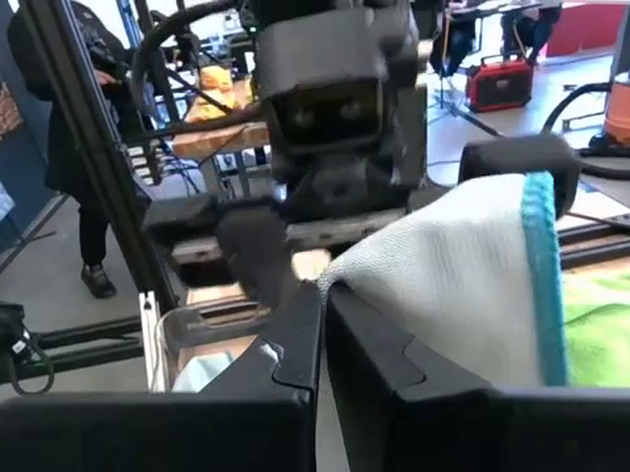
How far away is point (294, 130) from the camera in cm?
17.3

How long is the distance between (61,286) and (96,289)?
0.380 metres

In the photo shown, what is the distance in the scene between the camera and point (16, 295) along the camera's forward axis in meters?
2.435

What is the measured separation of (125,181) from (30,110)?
3.677m

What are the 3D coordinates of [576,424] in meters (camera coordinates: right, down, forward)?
(0.022, 0.016, 0.036)

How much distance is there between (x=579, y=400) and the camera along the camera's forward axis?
3.7 cm

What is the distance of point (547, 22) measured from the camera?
151.34 inches

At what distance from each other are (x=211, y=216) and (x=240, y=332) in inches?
16.94

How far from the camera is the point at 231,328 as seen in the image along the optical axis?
58.3 centimetres

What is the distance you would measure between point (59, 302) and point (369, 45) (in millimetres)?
2618

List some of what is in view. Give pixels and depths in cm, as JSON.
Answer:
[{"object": "teal hem", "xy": [544, 278], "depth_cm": 9.4}]

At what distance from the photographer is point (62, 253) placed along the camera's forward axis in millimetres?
2831

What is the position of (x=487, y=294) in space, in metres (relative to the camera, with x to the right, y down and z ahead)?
(0.038, 0.013, 0.096)

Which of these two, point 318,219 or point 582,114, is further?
point 582,114

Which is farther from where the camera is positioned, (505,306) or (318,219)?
(318,219)

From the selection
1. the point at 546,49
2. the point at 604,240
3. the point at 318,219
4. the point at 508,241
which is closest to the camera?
the point at 508,241

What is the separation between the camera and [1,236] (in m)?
2.966

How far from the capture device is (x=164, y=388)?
0.513 metres
